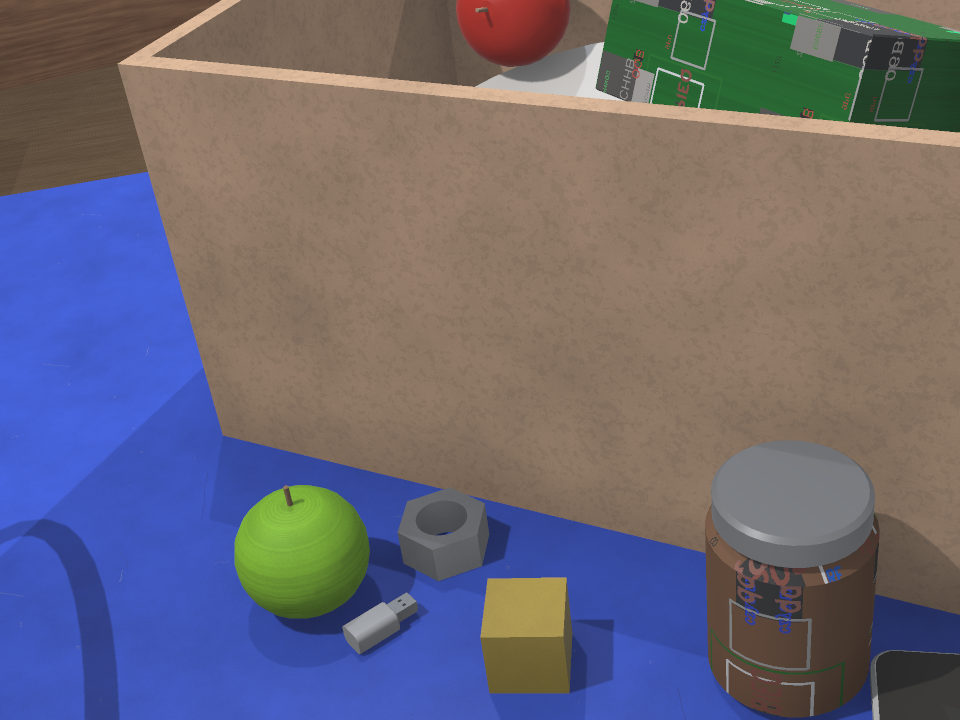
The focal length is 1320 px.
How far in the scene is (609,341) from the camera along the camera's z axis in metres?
0.574

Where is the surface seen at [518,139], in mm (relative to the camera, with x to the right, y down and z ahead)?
(16, -89, 536)

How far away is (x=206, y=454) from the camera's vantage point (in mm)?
726

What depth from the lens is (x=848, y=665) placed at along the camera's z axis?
519 millimetres

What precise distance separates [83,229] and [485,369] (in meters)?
0.467

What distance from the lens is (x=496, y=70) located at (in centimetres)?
87.0

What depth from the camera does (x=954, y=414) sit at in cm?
51.6

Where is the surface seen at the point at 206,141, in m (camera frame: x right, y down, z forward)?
(-0.128, -0.102, 0.617)

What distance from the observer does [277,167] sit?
0.606 m

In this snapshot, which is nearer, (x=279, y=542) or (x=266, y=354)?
(x=279, y=542)

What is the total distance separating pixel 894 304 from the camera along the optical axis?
19.71 inches

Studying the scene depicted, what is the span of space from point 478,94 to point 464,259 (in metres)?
0.079

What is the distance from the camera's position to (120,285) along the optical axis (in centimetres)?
89.3

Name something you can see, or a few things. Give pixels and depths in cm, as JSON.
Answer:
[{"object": "nut", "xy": [438, 520], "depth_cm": 64.7}, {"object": "block", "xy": [527, 635], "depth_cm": 54.3}]

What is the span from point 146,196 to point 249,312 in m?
0.371

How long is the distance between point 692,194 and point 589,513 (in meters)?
0.190

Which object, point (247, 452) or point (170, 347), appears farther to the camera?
point (170, 347)

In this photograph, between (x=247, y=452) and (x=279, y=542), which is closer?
(x=279, y=542)
